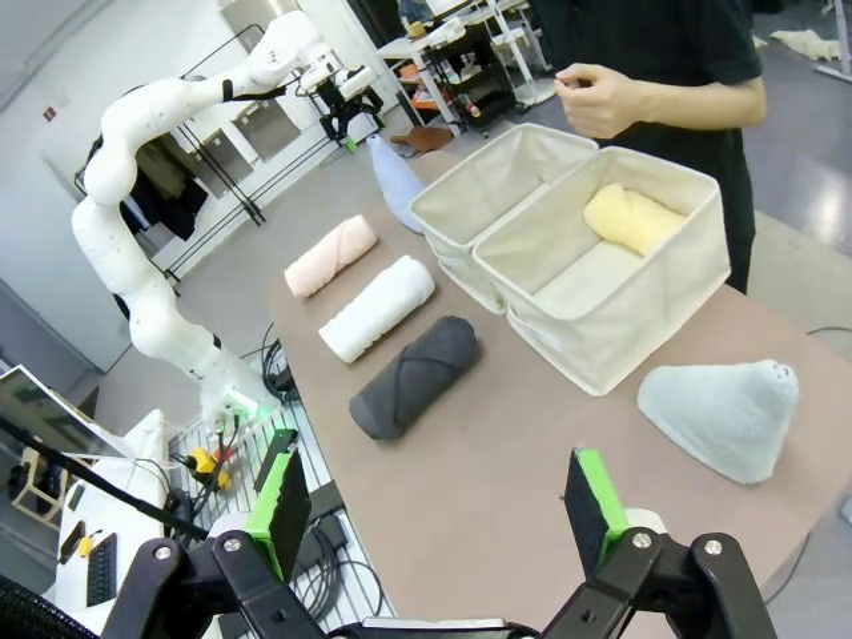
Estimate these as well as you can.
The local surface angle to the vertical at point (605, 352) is 1°.
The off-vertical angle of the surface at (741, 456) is 1°.
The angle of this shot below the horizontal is 39°.
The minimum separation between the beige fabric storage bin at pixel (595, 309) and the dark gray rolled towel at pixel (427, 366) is 0.052 m.
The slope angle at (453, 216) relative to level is 88°.
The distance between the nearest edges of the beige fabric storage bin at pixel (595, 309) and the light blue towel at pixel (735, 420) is 0.037 m.
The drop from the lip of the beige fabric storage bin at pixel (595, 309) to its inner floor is 0.139 m.
